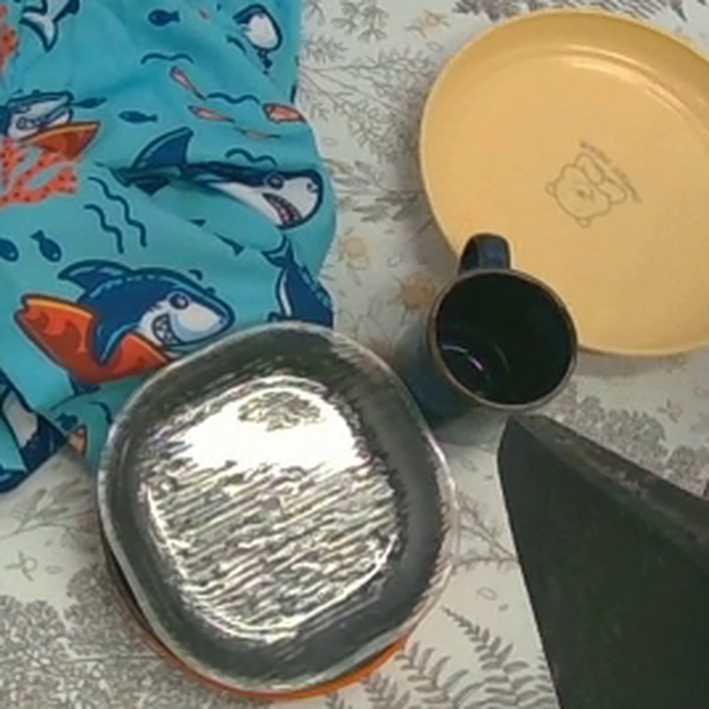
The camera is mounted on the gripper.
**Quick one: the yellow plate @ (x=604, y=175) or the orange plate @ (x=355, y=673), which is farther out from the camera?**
The yellow plate is the farther one.

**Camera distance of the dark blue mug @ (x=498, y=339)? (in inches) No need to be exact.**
Around 19 inches.

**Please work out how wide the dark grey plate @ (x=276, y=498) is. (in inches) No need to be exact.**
About 6 inches.

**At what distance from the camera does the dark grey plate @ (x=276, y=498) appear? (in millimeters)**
That's 451 millimeters.

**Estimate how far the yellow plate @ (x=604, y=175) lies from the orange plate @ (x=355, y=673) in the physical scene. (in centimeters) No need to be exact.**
Estimated: 29 centimeters.

